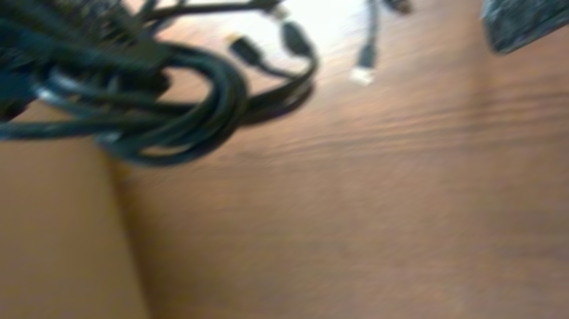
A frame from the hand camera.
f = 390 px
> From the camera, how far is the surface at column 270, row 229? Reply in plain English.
The depth of the surface at column 270, row 229 is 0.603 metres.
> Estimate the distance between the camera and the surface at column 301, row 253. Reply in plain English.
Seen from the camera, the surface at column 301, row 253 lies at a depth of 0.574 metres.
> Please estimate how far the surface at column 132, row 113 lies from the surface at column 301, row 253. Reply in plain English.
In the real scene, the surface at column 132, row 113 and the surface at column 301, row 253 are separated by 0.451 metres, point to point.
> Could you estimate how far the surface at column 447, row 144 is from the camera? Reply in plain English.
Judging by eye, the surface at column 447, row 144 is 0.418 metres from the camera.
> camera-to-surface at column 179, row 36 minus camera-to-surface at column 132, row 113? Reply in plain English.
The extra depth of the surface at column 179, row 36 over the surface at column 132, row 113 is 0.489 metres.
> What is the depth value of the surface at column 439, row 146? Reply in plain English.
The distance between the lens and the surface at column 439, row 146 is 0.423 metres.
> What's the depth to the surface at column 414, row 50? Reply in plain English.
The surface at column 414, row 50 sits 0.421 metres from the camera.
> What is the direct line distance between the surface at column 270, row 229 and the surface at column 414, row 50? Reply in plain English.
The surface at column 270, row 229 and the surface at column 414, row 50 are 0.332 metres apart.
